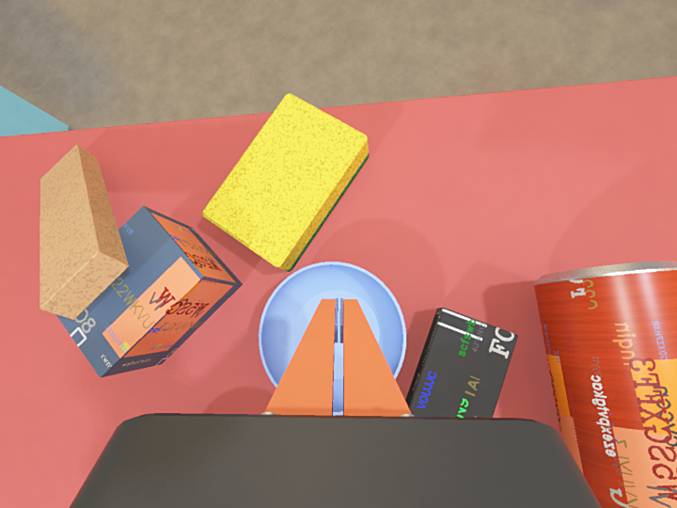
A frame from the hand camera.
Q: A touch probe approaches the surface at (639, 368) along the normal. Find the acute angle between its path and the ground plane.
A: 71°.
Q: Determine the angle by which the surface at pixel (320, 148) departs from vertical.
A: 90°.
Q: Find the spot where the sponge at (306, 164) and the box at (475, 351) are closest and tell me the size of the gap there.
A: 3.8 in.
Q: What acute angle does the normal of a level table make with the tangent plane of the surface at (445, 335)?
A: 90°.
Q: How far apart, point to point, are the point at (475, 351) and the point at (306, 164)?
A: 6.1 in.
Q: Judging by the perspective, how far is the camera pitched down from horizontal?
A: 77°.
